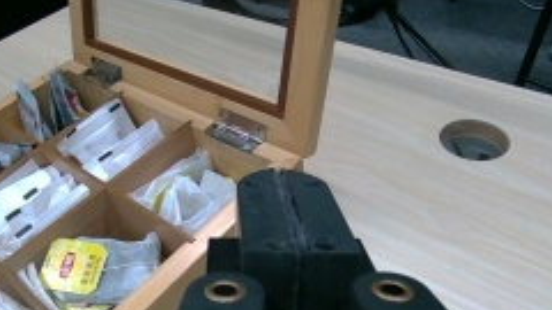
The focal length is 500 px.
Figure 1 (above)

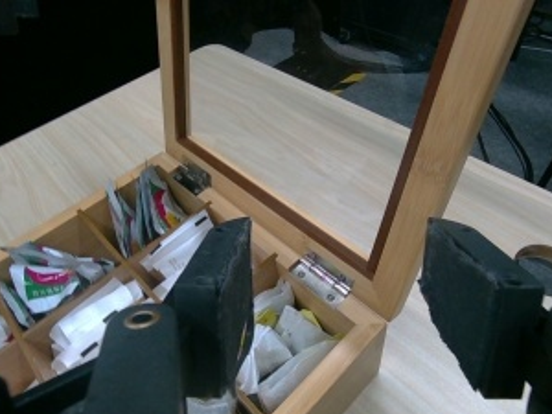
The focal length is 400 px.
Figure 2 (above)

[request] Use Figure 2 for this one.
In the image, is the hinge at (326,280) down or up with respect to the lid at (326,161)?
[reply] down
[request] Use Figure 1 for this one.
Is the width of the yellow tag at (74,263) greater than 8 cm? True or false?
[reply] false
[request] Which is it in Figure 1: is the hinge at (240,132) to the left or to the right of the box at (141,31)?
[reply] right
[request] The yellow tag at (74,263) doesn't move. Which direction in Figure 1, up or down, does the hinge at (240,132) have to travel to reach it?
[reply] down
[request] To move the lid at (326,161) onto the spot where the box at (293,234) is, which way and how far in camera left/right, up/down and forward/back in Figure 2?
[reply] 1.9 cm to the left, 4.2 cm down and 2.6 cm forward
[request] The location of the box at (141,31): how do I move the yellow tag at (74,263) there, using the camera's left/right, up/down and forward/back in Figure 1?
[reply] 1.8 cm to the right, 14.8 cm up and 9.0 cm forward
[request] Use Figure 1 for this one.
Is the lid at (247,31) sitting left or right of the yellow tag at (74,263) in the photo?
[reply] right
